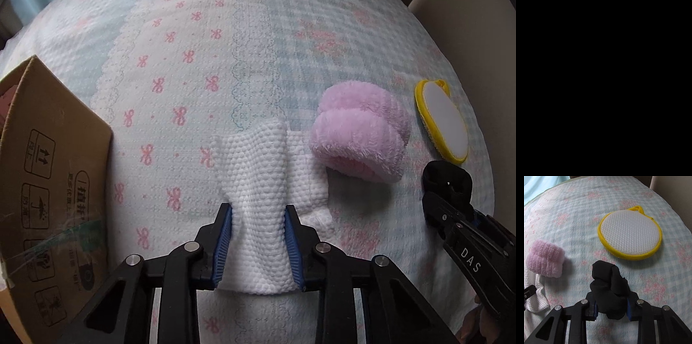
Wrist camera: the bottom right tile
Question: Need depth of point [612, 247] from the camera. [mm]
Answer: The camera is 117 millimeters from point [612, 247].

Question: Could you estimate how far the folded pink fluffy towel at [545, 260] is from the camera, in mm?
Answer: Somewhere near 97 millimeters.

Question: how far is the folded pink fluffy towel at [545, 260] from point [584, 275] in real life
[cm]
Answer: I'd say 6.1 centimeters.

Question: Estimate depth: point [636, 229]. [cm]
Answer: Point [636, 229] sits about 12.3 centimeters away.

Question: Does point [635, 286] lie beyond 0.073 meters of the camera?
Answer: yes

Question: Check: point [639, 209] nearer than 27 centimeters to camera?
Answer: yes

